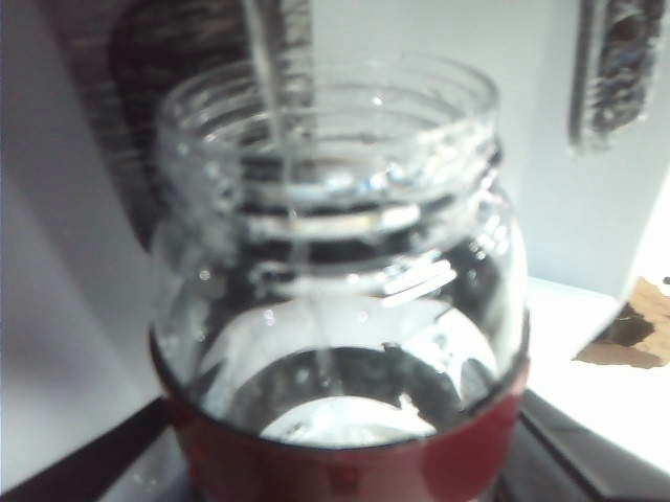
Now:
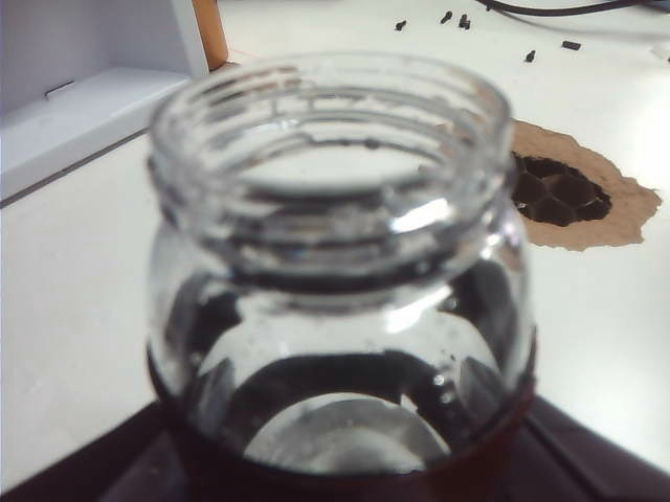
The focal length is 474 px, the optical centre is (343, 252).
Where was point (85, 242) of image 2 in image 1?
out of view
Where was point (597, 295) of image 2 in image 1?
out of view
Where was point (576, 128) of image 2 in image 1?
out of view
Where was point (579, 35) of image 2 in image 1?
out of view
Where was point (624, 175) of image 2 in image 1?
out of view
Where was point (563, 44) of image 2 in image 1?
out of view
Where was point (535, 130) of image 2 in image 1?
out of view
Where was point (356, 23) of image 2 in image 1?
out of view
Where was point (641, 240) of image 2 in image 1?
out of view
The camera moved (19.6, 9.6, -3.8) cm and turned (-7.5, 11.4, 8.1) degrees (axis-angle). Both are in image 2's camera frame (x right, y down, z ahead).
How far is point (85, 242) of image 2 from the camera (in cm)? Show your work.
In image 1: out of view, so can't triangulate
Depth by eye ≈ 23.9 cm
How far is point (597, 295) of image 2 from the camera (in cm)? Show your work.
In image 1: out of view, so can't triangulate
Depth by eye ≈ 19.4 cm
